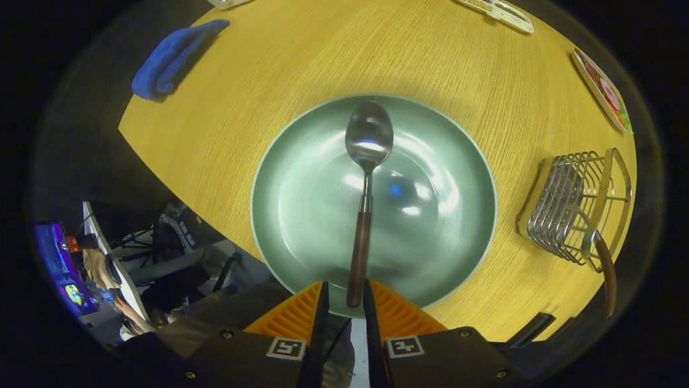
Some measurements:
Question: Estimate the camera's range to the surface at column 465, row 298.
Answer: 0.171 m.

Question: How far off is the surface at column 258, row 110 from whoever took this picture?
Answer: 0.220 m.

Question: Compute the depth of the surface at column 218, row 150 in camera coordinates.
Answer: 0.235 m.

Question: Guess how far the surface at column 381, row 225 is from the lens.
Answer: 0.181 m.

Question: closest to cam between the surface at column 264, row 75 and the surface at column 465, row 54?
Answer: The surface at column 465, row 54.

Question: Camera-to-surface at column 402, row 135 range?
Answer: 0.172 m.

